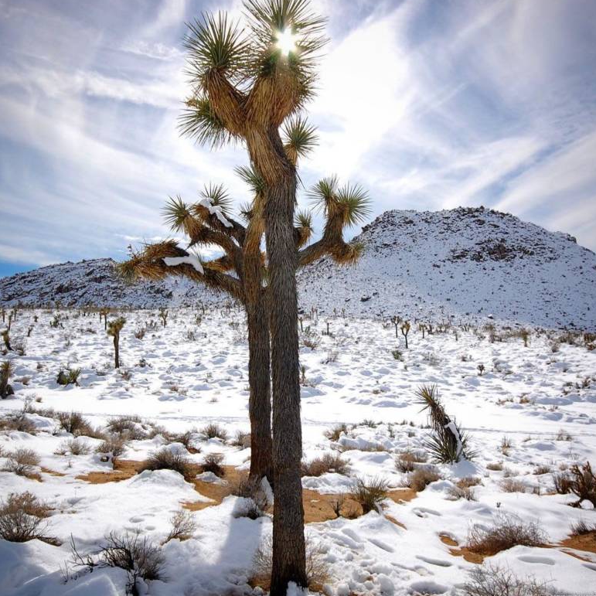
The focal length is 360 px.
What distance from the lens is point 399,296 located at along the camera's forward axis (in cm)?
3771

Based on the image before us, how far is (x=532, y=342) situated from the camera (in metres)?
19.6

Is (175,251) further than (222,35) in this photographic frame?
Yes

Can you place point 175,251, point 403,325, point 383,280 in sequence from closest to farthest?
point 175,251 → point 403,325 → point 383,280

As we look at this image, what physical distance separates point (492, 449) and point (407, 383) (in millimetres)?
5647

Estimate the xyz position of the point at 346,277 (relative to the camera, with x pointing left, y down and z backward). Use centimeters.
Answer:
(-609, -260, -4507)

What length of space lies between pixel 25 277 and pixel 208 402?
214 ft

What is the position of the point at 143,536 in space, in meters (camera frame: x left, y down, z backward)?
(1.69, 2.60, -3.89)

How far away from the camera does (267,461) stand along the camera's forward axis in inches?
223

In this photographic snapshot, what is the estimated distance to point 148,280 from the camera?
6380mm

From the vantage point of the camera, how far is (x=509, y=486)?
5.91m

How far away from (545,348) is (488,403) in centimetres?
831

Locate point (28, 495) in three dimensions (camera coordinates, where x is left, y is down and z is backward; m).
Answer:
(3.29, 2.41, -4.34)

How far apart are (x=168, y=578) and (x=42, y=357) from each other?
1522cm

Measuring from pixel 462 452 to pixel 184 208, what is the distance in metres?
7.17

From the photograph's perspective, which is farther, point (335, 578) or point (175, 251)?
point (175, 251)

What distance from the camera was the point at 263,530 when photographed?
4.37 metres

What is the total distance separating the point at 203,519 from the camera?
4.48 metres

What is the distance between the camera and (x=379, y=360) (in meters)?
16.8

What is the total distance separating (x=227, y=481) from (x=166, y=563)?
95.0 inches

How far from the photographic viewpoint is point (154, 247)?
19.9 feet

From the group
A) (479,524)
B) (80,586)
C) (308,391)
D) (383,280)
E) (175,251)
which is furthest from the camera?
(383,280)
